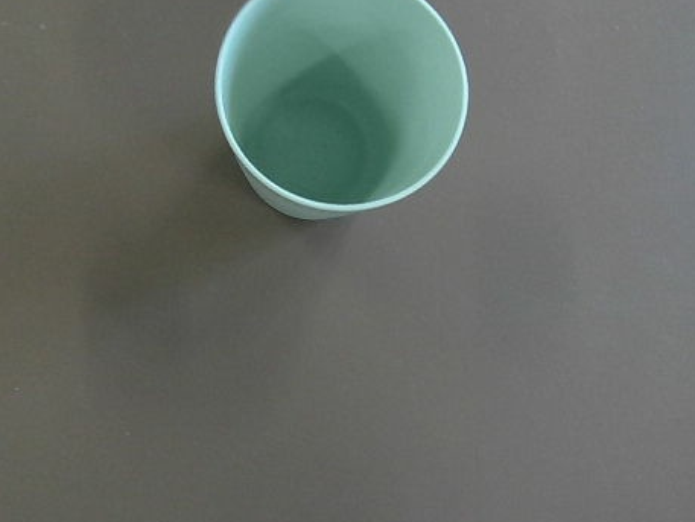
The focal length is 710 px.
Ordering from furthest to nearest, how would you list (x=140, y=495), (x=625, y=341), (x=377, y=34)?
(x=625, y=341), (x=140, y=495), (x=377, y=34)

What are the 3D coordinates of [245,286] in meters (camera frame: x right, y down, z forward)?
(-0.040, 0.010, 0.279)

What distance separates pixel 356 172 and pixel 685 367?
0.554 feet

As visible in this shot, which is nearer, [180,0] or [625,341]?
[180,0]

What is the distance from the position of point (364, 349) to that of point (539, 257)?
0.282ft

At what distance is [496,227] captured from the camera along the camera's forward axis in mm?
300

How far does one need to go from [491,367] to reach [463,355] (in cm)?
1.4

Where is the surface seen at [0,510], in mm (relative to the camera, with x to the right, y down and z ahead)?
(-123, 89, 255)

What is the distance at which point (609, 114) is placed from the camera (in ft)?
1.036

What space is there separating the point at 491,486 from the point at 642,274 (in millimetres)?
114

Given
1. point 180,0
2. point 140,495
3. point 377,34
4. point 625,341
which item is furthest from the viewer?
point 625,341

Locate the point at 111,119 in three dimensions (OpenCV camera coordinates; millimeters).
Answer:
(-91, -55, 276)

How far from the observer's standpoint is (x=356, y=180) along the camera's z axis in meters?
0.288

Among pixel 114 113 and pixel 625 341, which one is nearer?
pixel 114 113

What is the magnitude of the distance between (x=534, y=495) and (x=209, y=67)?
0.719ft

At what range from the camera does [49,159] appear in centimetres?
27.0

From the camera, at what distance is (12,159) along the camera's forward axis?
10.54 inches

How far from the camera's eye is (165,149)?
0.278m

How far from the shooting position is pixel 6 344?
26.1cm

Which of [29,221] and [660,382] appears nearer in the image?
[29,221]

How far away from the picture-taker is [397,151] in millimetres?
266

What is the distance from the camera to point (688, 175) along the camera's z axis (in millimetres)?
320

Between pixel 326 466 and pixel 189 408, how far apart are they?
0.188ft
